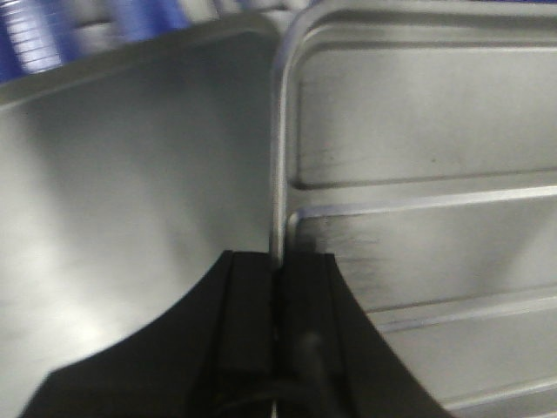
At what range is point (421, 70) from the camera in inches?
4.98

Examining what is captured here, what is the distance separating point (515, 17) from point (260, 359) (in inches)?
4.55

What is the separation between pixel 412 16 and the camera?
0.382 feet

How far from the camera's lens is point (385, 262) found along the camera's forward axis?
144 mm

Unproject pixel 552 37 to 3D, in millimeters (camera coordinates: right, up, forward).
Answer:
(86, 46, 131)

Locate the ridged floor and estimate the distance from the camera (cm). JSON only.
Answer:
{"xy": [417, 131], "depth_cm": 13.1}

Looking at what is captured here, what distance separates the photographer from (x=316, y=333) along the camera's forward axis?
0.267ft

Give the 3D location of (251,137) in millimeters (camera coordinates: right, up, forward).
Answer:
(-9, 29, 240)

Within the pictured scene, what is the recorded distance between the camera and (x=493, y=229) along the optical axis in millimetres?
148

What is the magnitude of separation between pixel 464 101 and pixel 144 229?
0.574 ft

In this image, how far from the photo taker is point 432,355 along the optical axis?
0.16 meters

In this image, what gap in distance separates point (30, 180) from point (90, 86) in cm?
6.1

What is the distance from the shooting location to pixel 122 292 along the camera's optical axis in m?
0.23

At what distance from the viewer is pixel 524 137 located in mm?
140

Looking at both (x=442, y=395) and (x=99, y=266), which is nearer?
(x=442, y=395)

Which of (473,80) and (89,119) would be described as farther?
(89,119)

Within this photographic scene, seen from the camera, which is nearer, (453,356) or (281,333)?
(281,333)

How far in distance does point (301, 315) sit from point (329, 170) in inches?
2.16
